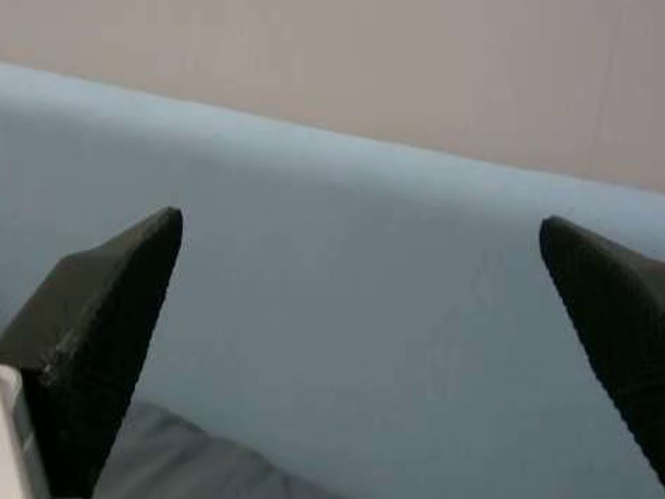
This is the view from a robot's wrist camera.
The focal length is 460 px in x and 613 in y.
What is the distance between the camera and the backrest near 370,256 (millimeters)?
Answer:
613mm.
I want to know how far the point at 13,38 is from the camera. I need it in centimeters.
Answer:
85cm.
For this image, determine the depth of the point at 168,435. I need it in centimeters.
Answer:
66cm.
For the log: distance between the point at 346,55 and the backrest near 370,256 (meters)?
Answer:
0.24m.
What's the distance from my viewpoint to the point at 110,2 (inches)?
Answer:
30in.
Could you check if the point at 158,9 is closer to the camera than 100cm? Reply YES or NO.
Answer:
YES.
